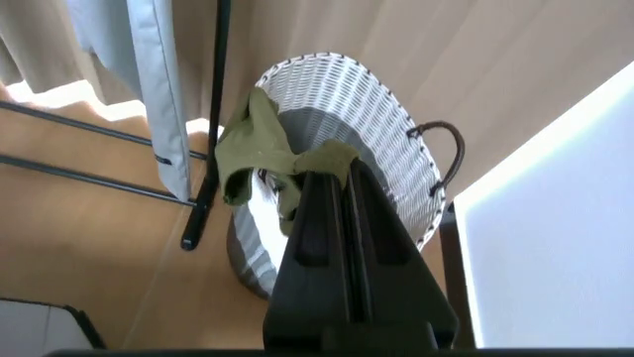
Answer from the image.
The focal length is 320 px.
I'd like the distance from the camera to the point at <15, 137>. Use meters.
0.810 meters or so.

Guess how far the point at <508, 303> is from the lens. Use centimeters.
75.4 centimeters or so.

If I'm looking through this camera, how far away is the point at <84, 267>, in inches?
It's 28.1 inches away.

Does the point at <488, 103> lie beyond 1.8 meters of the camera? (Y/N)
N

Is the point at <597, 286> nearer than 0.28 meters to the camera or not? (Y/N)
N

